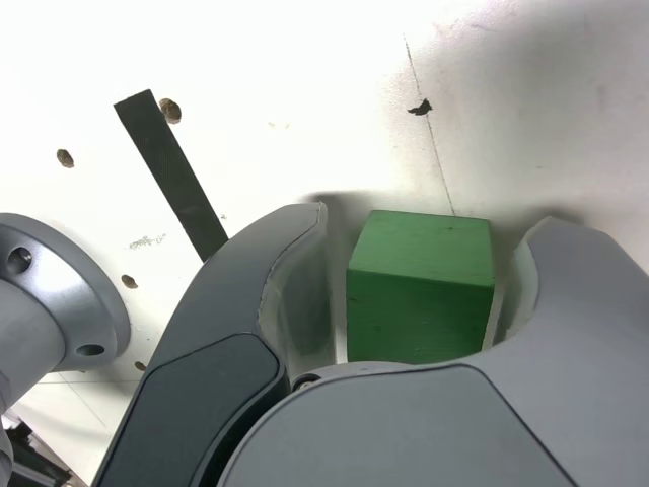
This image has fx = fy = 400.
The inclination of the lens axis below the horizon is 55 degrees.
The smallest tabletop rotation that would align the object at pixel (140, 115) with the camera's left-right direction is 68 degrees.
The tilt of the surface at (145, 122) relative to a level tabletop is 0 degrees.
